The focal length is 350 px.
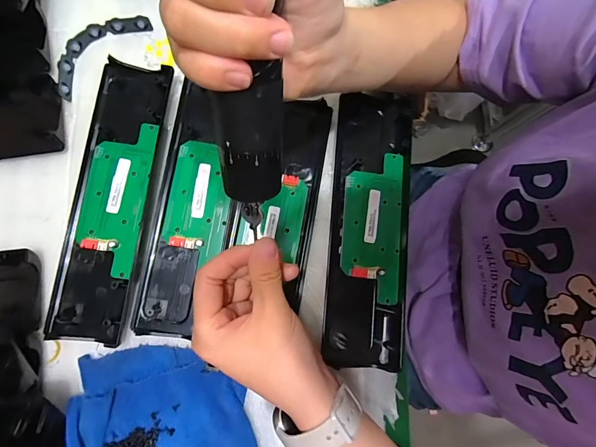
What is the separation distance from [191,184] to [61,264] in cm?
13.1

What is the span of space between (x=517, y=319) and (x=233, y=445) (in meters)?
0.246

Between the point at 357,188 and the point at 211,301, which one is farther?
the point at 357,188

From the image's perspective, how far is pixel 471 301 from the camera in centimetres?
30.9

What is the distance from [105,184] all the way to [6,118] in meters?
0.113

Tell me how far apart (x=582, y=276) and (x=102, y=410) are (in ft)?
1.185

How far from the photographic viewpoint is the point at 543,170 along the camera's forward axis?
0.247m

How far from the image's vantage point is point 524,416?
27.9 centimetres

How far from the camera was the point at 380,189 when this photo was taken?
0.321 m

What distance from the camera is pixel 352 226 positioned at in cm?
31.3

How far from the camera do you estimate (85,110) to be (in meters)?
0.326

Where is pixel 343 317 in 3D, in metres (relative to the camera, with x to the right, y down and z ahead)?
(0.040, 0.084, 0.308)

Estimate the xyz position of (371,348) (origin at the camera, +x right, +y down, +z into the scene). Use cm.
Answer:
(6.3, 10.9, 30.2)

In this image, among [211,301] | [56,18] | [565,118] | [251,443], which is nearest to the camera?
[211,301]

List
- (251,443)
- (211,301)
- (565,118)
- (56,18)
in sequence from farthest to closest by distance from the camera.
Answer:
(56,18)
(251,443)
(565,118)
(211,301)

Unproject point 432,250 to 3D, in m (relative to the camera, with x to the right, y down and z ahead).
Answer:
(0.161, 0.032, 0.417)

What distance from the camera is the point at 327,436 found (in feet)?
0.718

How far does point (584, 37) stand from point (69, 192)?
1.349ft

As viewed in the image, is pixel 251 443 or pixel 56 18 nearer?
pixel 251 443

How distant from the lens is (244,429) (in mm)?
286

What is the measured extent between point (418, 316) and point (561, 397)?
0.595 feet

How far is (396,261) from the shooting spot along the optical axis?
31.3cm
